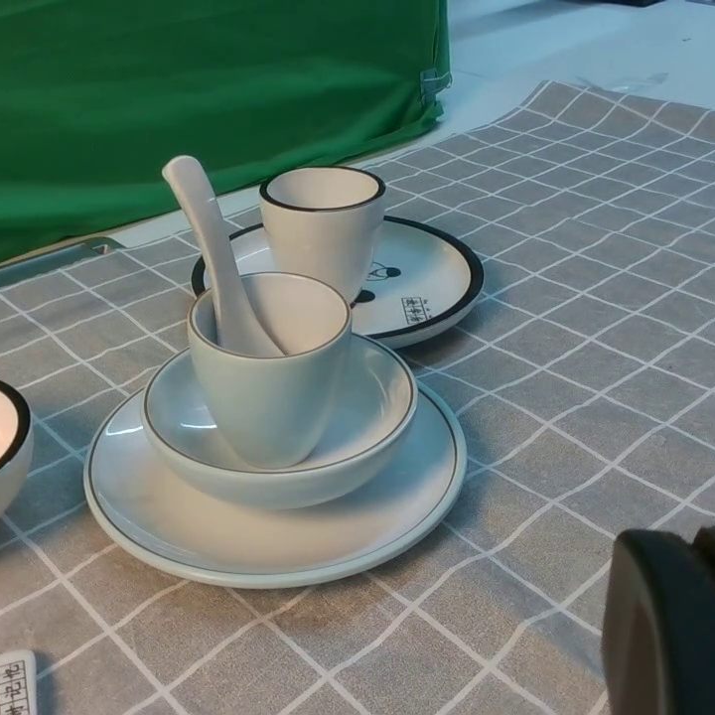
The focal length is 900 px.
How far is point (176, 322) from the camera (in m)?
0.573
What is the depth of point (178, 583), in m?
0.378
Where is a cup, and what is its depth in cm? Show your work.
Position in the image: (269, 393)
Endpoints: (195, 370), (343, 370)
Apparent span = 343 − 195 = 148 px
Physical span ≈ 6.4 cm
Distance = focal length × physical span / apparent span = 900 × 6.4 / 148 = 38.9 cm
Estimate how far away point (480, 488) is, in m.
0.428
